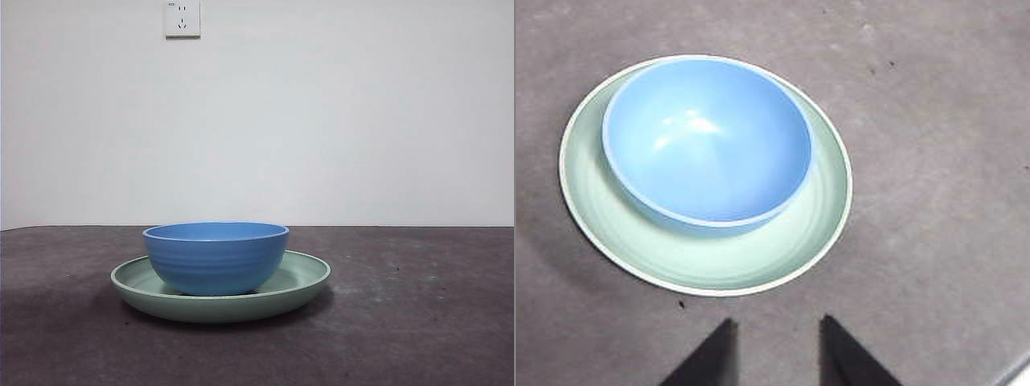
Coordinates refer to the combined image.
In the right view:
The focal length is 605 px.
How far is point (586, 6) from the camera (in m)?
0.509
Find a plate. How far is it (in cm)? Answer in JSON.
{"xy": [796, 238], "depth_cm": 41.2}
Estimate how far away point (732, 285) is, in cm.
38.5
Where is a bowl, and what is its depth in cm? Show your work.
Pixel: (706, 141)
Endpoints: (603, 146), (811, 146)
Apparent size = 811 − 603 = 208 px
True size ≈ 13.9 cm
Distance = focal length × true size / apparent size = 605 × 13.9 / 208 = 40.4 cm
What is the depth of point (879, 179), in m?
0.473
